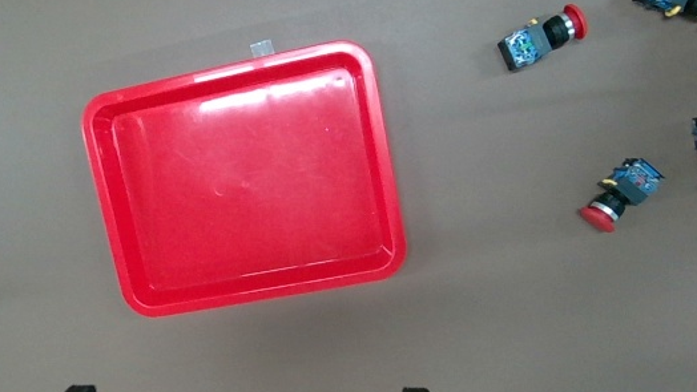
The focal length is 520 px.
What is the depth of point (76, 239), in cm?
62.9
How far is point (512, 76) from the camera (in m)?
0.554
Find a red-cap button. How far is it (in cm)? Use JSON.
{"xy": [591, 214], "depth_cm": 54.6}
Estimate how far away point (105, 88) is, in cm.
60.0
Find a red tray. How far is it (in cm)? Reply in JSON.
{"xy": [245, 178], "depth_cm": 59.6}
